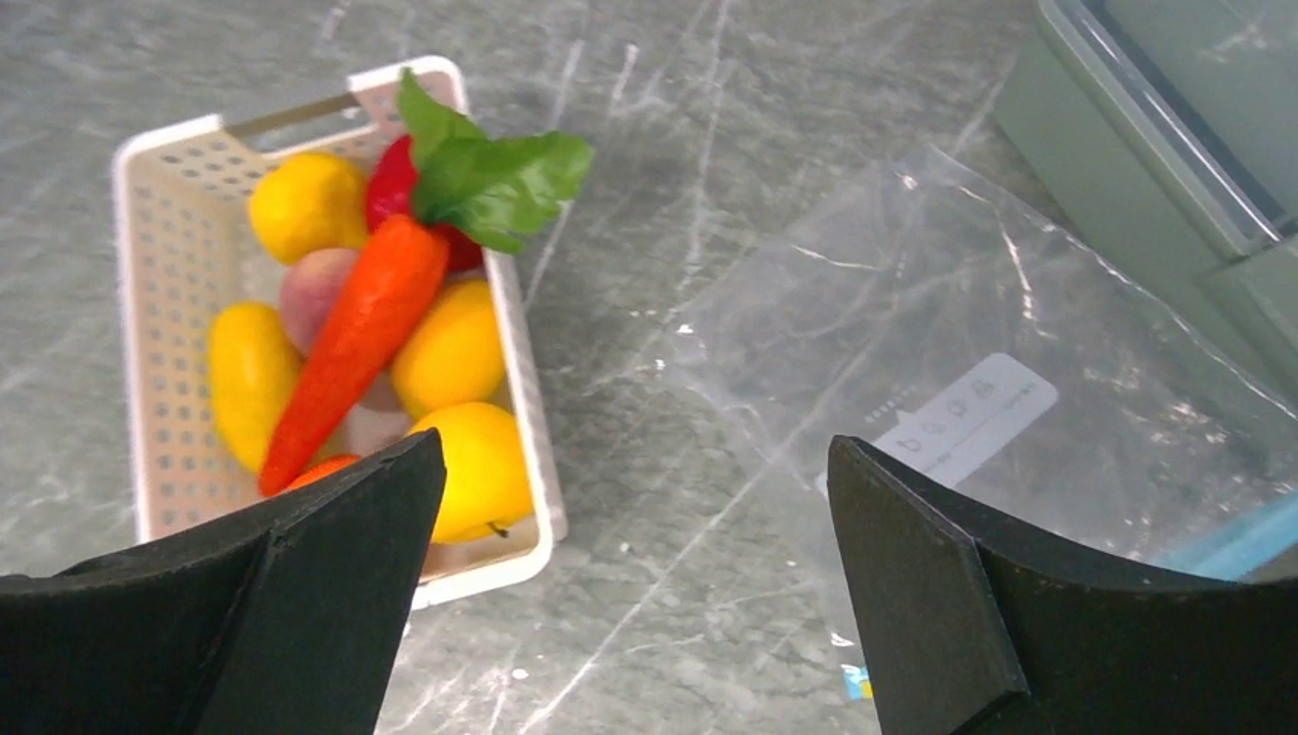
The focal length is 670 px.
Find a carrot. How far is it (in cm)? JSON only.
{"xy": [398, 271], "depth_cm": 34.1}
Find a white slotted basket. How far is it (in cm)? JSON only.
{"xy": [196, 267], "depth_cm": 41.9}
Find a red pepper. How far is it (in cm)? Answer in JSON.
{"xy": [394, 176], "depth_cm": 38.0}
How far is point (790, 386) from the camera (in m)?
0.411
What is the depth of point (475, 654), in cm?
39.3
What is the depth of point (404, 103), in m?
0.328
